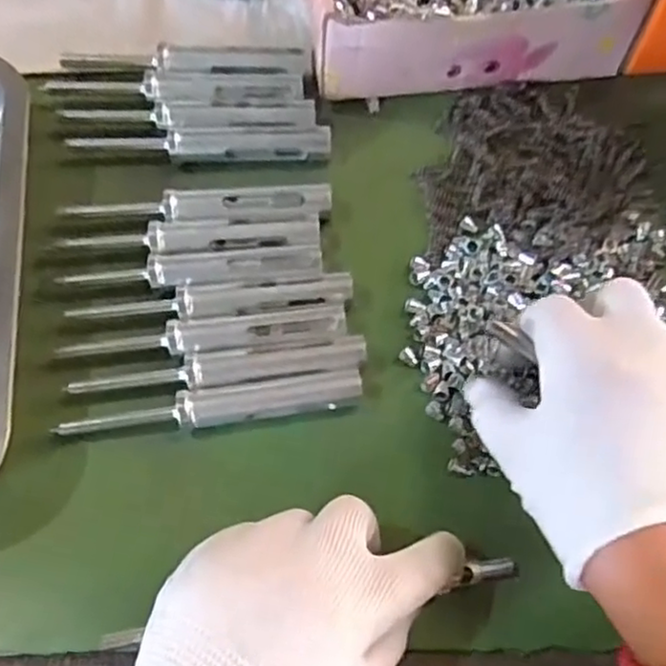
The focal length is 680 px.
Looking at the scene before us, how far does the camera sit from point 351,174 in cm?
39.7

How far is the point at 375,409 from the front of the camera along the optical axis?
0.338 m

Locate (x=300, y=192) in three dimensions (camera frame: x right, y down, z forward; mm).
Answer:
(-17, -72, 374)

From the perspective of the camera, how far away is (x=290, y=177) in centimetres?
39.5

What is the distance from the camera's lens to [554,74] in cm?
40.9

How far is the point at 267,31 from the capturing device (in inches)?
17.46

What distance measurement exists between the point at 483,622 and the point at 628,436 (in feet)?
0.371

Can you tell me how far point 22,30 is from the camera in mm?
439

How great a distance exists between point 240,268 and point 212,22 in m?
0.179

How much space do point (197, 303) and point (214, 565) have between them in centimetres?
14.3

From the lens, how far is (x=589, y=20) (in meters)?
0.375

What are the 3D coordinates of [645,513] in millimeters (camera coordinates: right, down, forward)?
(110, 64, 228)

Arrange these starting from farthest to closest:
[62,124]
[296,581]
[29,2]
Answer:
[29,2] → [62,124] → [296,581]

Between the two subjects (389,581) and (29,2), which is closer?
(389,581)

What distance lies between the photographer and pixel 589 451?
245 millimetres

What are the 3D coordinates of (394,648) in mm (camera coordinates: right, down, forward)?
(25, 128, 257)

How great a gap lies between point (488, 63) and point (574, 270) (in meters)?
0.127

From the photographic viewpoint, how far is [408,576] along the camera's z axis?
0.819 ft

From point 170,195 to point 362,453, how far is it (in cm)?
16.9

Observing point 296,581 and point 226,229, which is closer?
point 296,581

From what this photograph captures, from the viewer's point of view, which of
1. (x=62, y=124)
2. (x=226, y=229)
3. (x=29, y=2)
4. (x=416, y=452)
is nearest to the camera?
(x=416, y=452)

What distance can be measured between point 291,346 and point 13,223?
0.146 m
